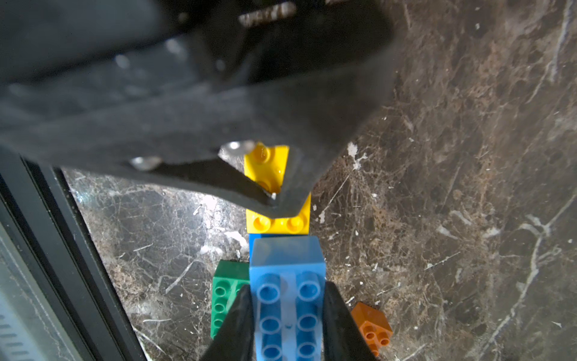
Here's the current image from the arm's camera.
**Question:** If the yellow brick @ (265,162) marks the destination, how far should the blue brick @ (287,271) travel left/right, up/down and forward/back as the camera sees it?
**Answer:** 1.0 centimeters left, then 4.3 centimeters up, then 0.7 centimeters forward.

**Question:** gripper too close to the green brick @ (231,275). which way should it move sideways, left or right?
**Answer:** Right.

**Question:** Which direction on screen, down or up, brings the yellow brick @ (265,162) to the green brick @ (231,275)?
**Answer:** Down.

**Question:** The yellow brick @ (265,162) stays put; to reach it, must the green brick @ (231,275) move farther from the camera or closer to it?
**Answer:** Closer.

